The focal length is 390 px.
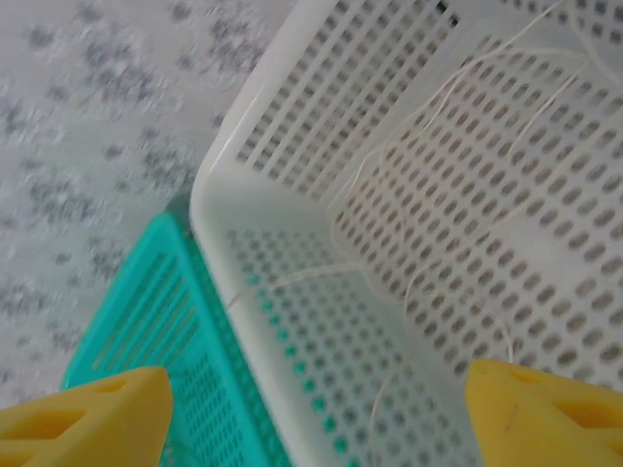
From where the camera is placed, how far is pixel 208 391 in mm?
390

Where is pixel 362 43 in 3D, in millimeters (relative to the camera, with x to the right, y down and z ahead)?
(33, -125, 253)

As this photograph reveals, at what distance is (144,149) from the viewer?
31.1 cm

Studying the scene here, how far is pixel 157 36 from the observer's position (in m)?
0.261

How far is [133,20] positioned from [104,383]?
0.249 m

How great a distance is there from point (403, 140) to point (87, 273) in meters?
0.310

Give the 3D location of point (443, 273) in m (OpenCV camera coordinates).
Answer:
(0.085, 0.026, 0.247)

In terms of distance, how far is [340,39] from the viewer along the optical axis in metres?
0.247

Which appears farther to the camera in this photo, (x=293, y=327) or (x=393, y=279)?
(x=393, y=279)

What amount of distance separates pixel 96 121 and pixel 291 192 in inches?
5.93

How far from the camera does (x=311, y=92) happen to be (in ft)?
0.861

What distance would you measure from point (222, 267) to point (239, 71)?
0.164 meters

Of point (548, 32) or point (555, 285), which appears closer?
point (555, 285)

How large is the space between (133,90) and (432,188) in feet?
0.733

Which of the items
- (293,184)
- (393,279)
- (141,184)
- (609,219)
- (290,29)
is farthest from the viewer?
(141,184)

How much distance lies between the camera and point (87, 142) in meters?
0.286

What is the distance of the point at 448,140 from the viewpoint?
0.261 meters

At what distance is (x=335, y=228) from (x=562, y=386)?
0.242 m

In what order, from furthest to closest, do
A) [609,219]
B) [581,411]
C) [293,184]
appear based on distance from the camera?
[293,184]
[609,219]
[581,411]

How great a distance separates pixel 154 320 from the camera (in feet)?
1.247

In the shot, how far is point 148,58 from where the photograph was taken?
26.8 centimetres

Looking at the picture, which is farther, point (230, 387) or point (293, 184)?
point (293, 184)

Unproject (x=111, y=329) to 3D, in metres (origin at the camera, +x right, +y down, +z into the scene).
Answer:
(-0.192, 0.093, 0.368)
